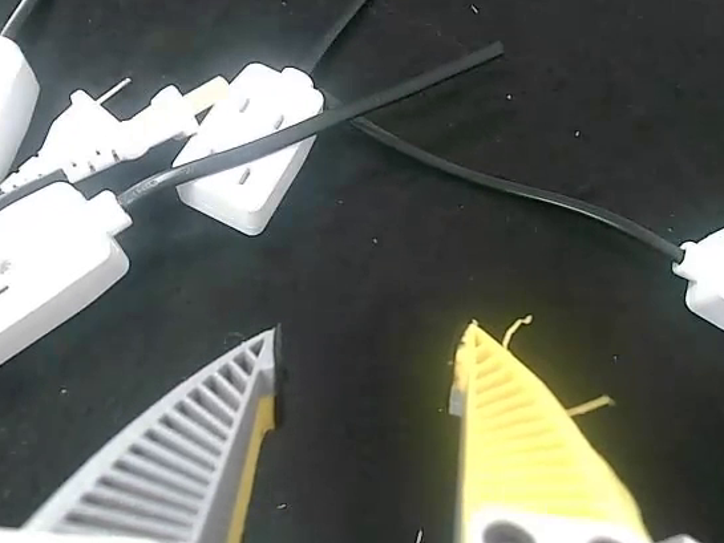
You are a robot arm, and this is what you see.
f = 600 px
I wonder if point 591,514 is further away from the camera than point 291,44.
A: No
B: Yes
A
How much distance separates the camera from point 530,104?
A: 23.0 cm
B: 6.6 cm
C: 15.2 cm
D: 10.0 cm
A
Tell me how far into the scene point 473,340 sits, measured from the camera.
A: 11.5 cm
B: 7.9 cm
A
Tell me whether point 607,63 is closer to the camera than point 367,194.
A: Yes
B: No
B
